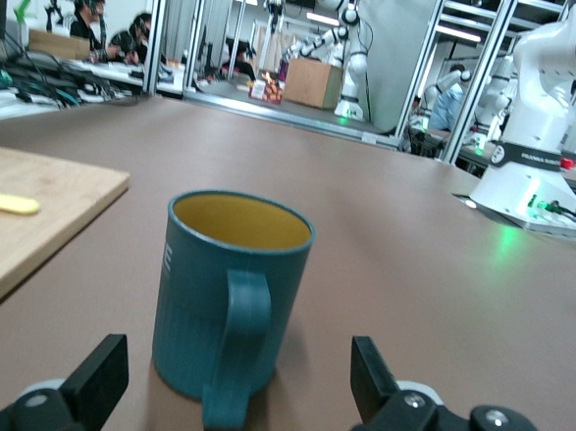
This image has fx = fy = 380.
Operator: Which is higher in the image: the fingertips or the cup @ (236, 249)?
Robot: the cup @ (236, 249)
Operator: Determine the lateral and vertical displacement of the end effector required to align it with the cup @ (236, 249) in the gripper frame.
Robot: left: 0.2 cm, up: 4.0 cm
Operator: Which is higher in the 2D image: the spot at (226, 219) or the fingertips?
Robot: the spot at (226, 219)
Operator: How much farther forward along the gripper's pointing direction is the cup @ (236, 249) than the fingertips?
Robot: 0.8 cm
